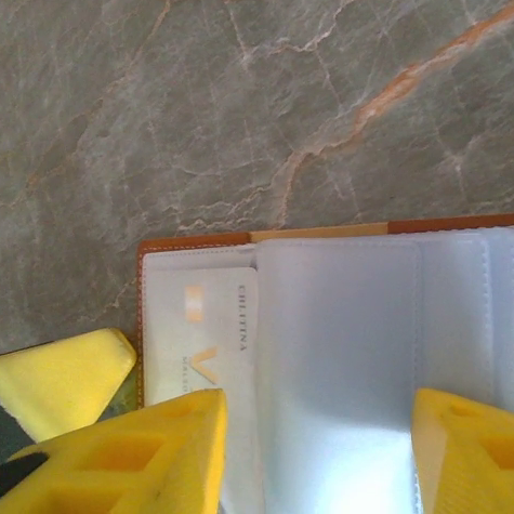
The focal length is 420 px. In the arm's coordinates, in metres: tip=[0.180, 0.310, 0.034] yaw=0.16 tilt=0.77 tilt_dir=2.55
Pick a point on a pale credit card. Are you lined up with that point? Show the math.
Pale credit card: at (200, 311)
Spot straight below the gripper: (338, 401)
Offset right in the image ≈ -0.050 m
Offset up in the image ≈ 0.018 m
Image right, in the arm's axes = (cos(yaw), sin(yaw)) = (cos(0.16), sin(0.16)) = (0.987, 0.159)
Image up, in the arm's axes = (-sin(yaw), cos(yaw)) = (-0.159, 0.987)
Move = offset right × image right + offset up × image up = -0.050 × (0.987, 0.159) + 0.018 × (-0.159, 0.987) = (-0.052, 0.010) m
Target = tip + move = (0.180, 0.310) + (-0.052, 0.010) = (0.128, 0.320) m
Length of the move = √((-0.052)² + 0.010²) = 0.053 m
Lined up (within 0.02 m)? 0.053 ≥ 0.02, so no
